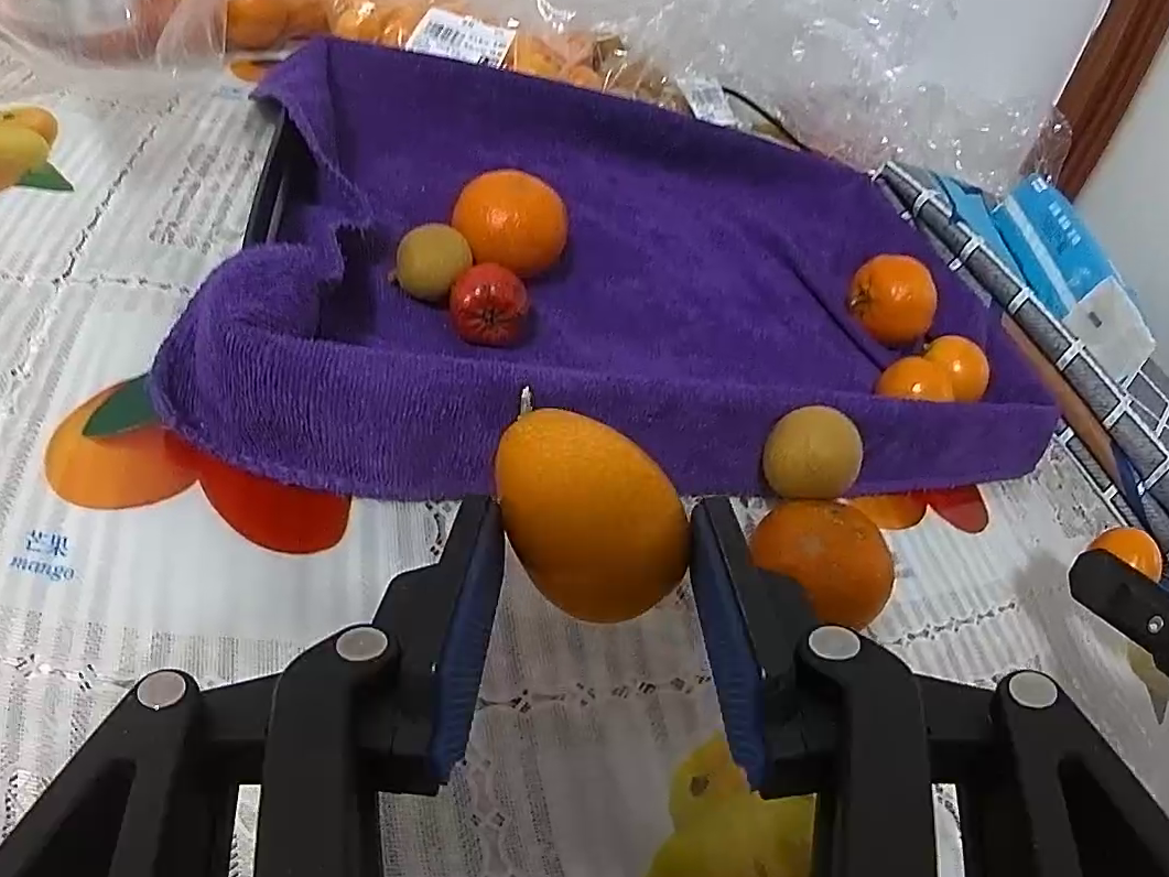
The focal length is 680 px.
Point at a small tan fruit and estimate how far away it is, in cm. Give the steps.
Location: (433, 259)
Opposite edges: (407, 292), (453, 227)
Span in pixels = sqrt((453 - 407)^2 + (292 - 227)^2) = 80 px
True span: about 2.5 cm
Depth = focal length * true span / span in pixels = 680 * 2.5 / 80 = 21.2 cm
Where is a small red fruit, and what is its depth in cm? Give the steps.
Location: (488, 303)
Opposite edges: (447, 304), (530, 304)
Span in pixels = 530 - 447 = 83 px
True span: about 2.5 cm
Depth = focal length * true span / span in pixels = 680 * 2.5 / 83 = 20.5 cm
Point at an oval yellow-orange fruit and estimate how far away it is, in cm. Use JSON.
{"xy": [591, 538], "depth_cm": 11.1}
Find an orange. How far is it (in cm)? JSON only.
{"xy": [824, 560], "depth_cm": 15.7}
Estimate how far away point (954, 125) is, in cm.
54.0
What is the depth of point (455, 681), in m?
0.078
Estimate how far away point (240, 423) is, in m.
0.139
